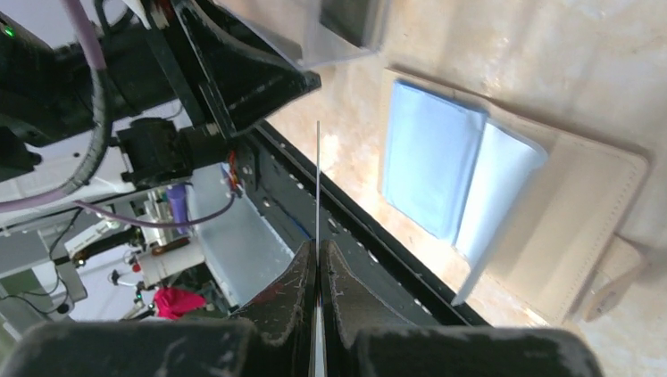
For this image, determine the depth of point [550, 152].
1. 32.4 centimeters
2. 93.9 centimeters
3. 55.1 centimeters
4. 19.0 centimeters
4

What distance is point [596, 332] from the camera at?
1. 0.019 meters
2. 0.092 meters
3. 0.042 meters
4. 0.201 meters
4

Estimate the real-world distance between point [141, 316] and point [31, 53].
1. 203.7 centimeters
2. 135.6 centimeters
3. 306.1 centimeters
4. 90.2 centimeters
3

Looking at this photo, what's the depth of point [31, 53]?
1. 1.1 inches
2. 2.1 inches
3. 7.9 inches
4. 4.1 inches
3

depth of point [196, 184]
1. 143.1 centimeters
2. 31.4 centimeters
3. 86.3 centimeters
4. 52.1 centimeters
3

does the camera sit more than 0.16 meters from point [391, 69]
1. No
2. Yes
2

